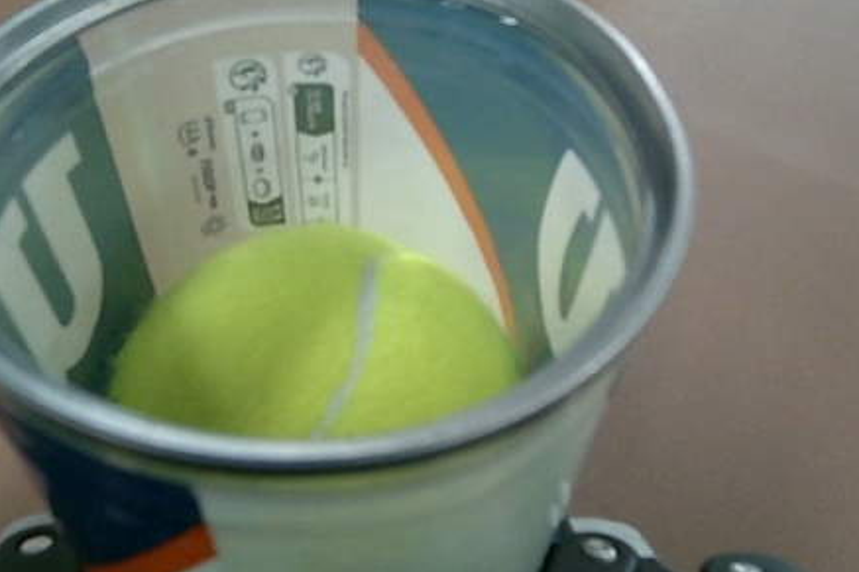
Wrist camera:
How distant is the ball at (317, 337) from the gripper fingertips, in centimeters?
The ball at (317, 337) is 4.1 centimeters away.

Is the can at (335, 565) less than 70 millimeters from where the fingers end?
No

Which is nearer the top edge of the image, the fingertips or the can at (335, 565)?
The fingertips are nearer the top of the image than the can at (335, 565).

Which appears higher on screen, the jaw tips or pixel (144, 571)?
The jaw tips are higher in the picture.

